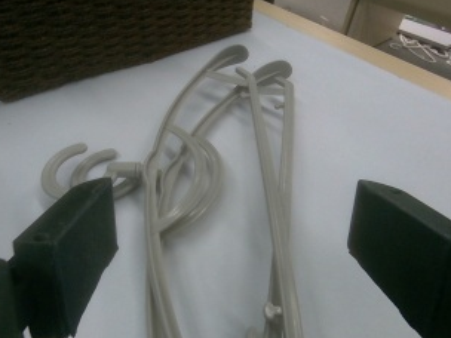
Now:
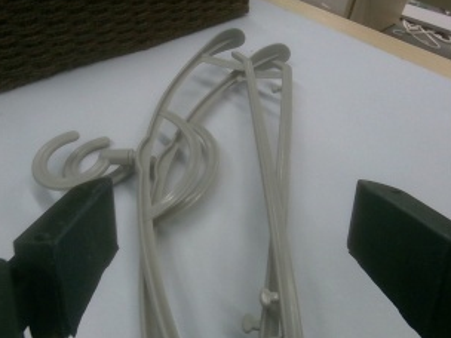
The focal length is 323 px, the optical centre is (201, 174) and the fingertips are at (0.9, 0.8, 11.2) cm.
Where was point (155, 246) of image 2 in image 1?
[161, 259]
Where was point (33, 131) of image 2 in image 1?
[41, 141]
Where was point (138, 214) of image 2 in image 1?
[145, 226]
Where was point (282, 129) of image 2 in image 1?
[285, 145]
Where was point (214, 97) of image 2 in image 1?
[218, 111]
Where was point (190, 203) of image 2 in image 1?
[195, 217]
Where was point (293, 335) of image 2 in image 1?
out of view
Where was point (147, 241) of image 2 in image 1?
[155, 253]
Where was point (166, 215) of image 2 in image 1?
[173, 229]
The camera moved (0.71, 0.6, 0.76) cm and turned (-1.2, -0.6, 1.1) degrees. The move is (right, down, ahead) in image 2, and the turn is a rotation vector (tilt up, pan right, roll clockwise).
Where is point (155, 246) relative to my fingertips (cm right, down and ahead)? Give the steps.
In image 1: (161, 259)
Lens distortion: small, but the parallax is too slight for a reliable depth
Depth by eye ≈ 21.3 cm
Right of the camera = (x - centre x) * depth / focal length = (155 - 201) * 21.3 / 323 = -3.0 cm
Down from the camera = (y - centre y) * depth / focal length = (246 - 174) * 21.3 / 323 = 4.7 cm
Offset = (right, down, depth) - fingertips = (-3.0, 4.7, 21.3) - (0.9, 0.8, 11.2) = (-3.9, 3.9, 10.1) cm
Between the fingers? no
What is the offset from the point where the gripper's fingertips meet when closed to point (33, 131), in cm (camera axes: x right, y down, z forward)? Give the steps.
In image 1: (41, 141)
Lens distortion: small
Corrected for the turn = (41, 141) rotated by (1.2, 0.6, -1.1) degrees = (44, 137)
Shift in x = 44 - 33 = 11 px
Pixels from centre = 44 - 201 = -157 px
Depth = (focal length * move right - pixels from centre * move ahead) / shift = (323 * 0.71 - (-157) * 0.76) / 11 = (229.33 - (-119.32)) / 11 = 348.65 / 11 = 31.7 cm
Right of the camera ≈ -16.7 cm
Down from the camera ≈ -4.3 cm
Offset = (right, down, depth) - fingertips = (-16.7, -4.3, 31.7) - (0.9, 0.8, 11.2) = (-17.6, -5.1, 20.5) cm
Between the fingers? no
